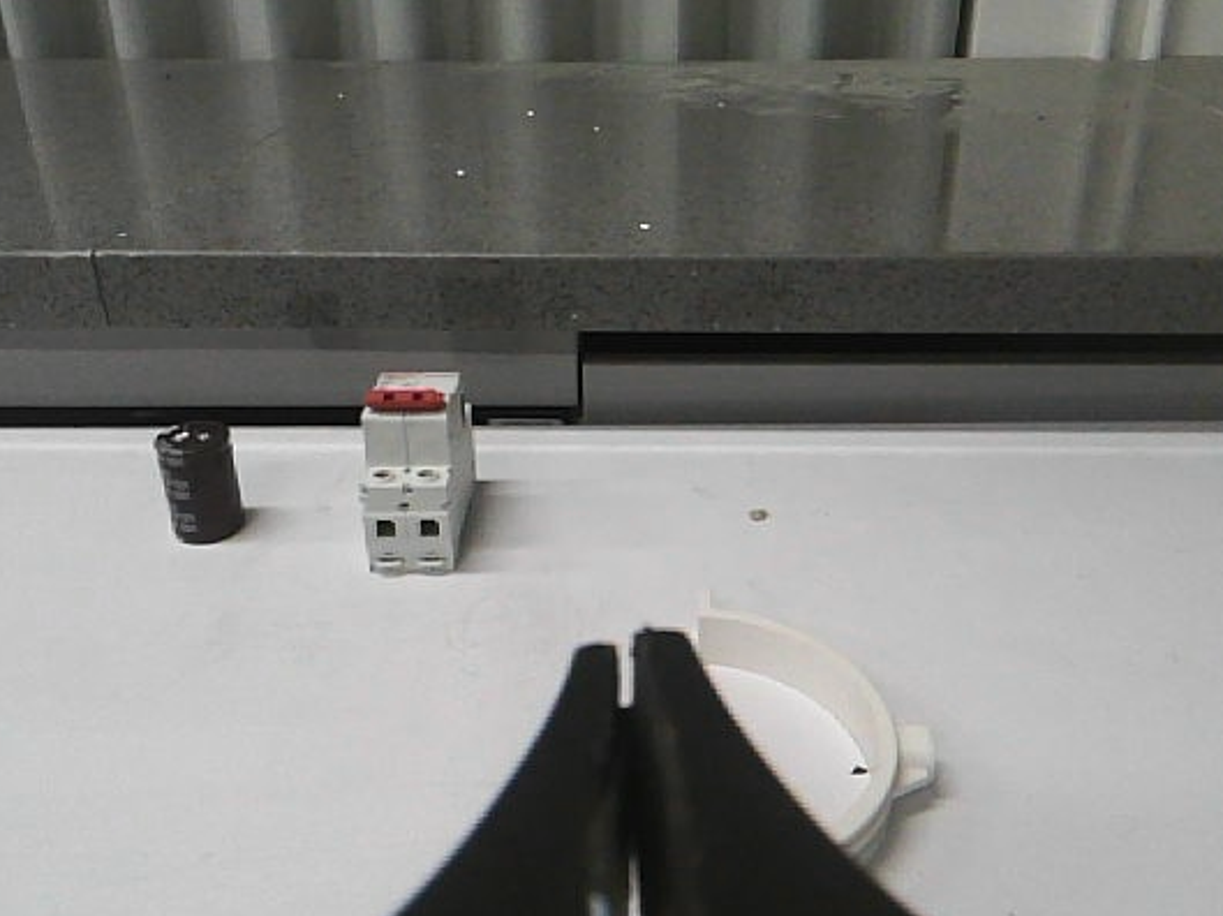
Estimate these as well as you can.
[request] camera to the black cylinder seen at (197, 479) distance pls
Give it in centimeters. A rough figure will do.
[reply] ~48 cm
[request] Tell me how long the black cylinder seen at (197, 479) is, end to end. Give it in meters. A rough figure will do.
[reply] ~0.05 m
